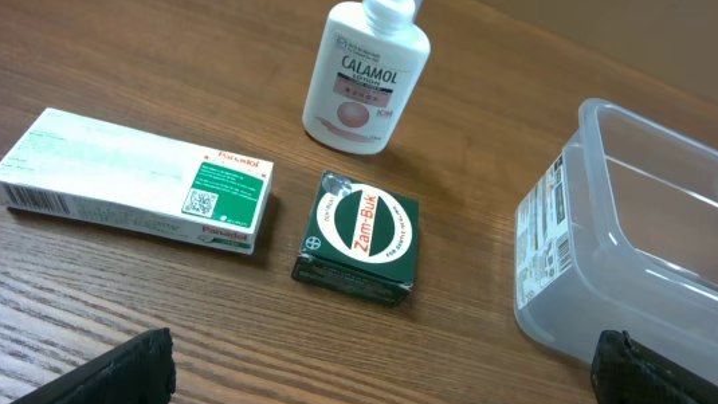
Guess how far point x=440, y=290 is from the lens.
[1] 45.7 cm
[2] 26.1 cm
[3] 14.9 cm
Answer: [2] 26.1 cm
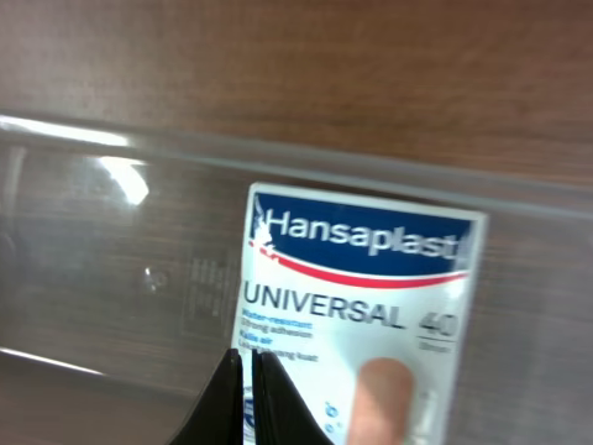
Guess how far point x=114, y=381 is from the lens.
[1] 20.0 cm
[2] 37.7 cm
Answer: [1] 20.0 cm
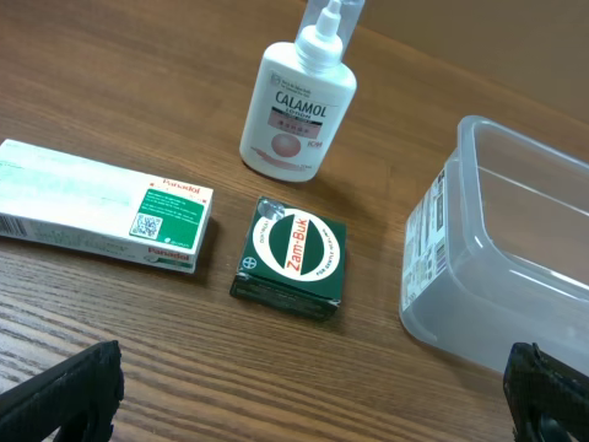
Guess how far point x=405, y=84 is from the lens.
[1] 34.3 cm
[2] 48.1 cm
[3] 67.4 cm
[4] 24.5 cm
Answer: [2] 48.1 cm
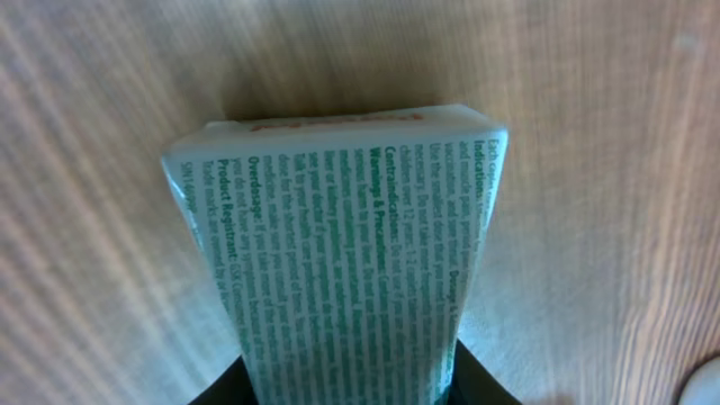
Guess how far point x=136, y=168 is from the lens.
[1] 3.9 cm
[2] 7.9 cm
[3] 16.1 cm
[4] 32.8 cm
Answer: [2] 7.9 cm
